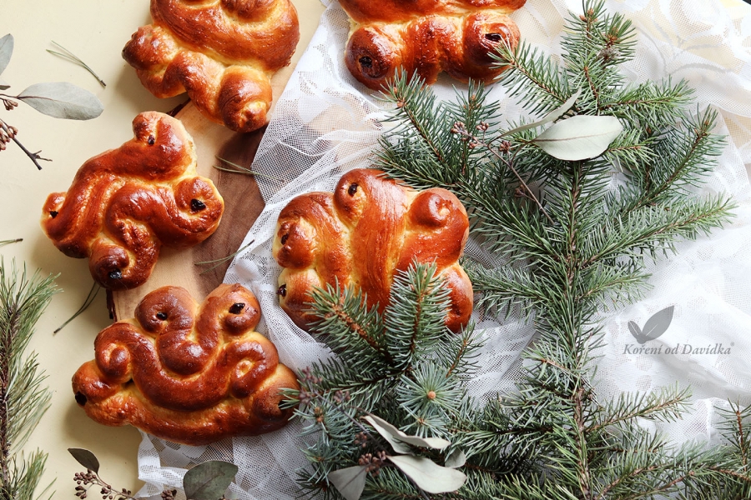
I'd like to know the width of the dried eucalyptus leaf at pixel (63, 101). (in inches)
0.8 inches.

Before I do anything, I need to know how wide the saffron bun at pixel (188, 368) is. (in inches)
4.7 inches.

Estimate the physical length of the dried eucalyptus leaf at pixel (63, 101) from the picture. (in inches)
1.8 inches.

